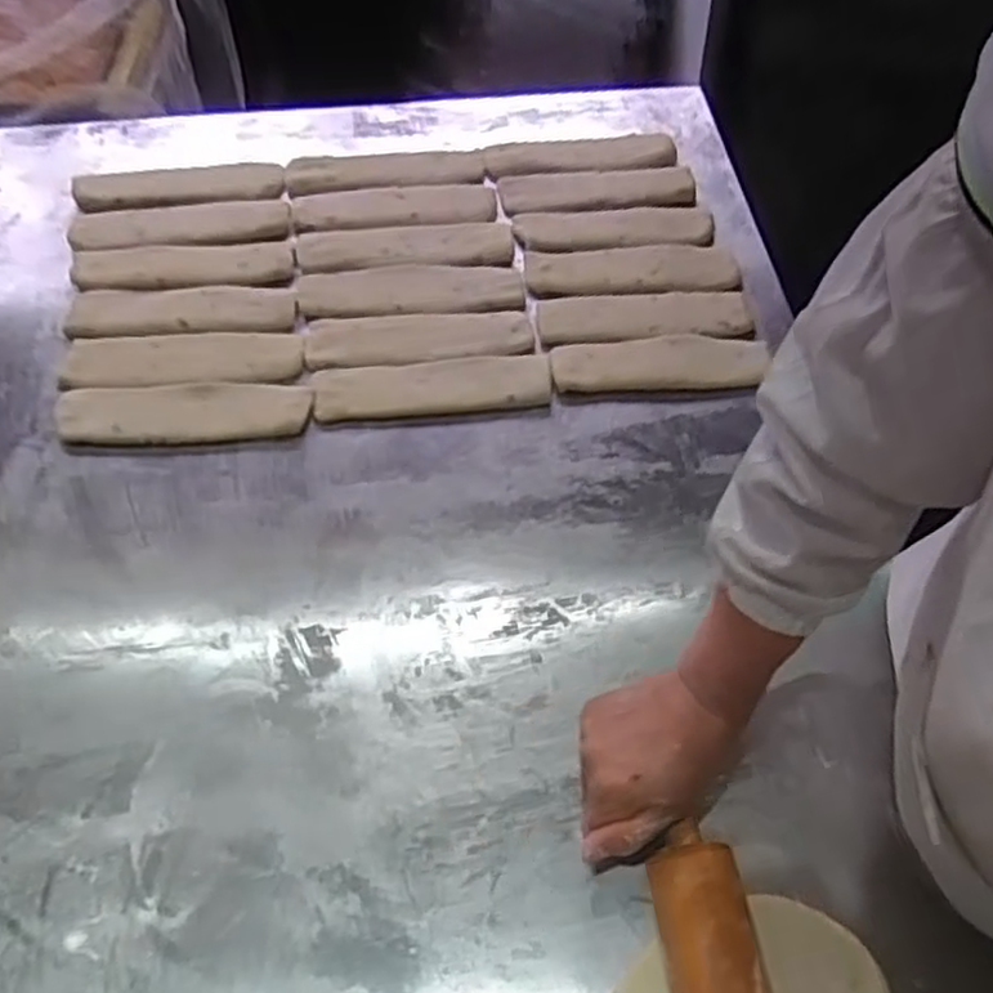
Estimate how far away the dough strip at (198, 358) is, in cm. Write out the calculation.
Edges: (62, 364), (304, 358)
True span ≈ 21.0 cm
Apparent span = √((304 - 62)² + (364 - 358)²) = 242 px
Focal length ≈ 890 px
Distance from the camera = focal length · true span / apparent span = 890 · 21.0 / 242 = 77.2 cm
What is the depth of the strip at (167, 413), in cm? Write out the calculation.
Edges: (54, 421), (311, 413)
True span ≈ 21.4 cm
Apparent span = √((311 - 54)² + (421 - 413)²) = 257 px
Distance from the camera = focal length · true span / apparent span = 890 · 21.4 / 257 = 74.1 cm
